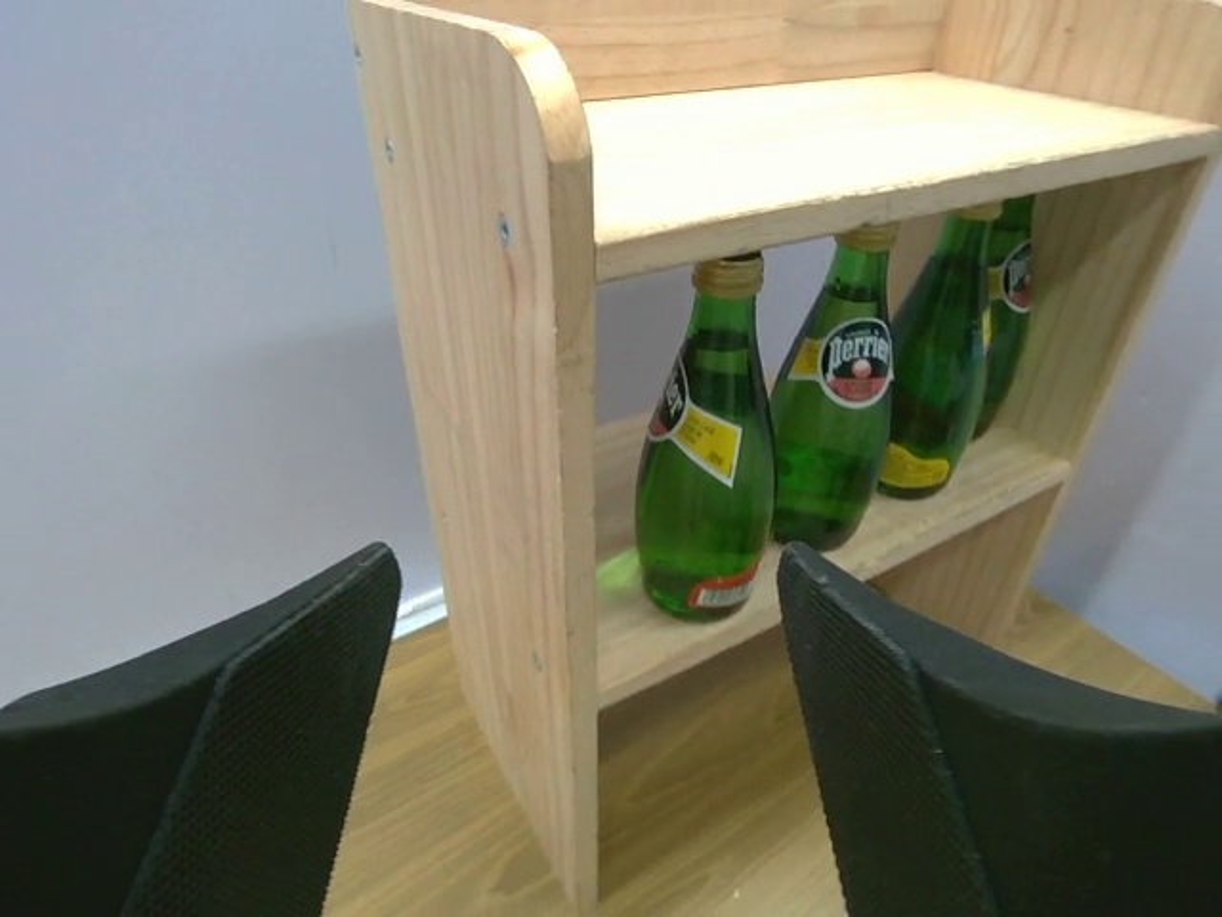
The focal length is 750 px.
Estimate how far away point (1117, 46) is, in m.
0.41
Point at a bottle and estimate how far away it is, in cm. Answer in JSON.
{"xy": [707, 478], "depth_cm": 32.9}
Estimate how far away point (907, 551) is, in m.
0.44
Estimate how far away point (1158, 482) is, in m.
0.64
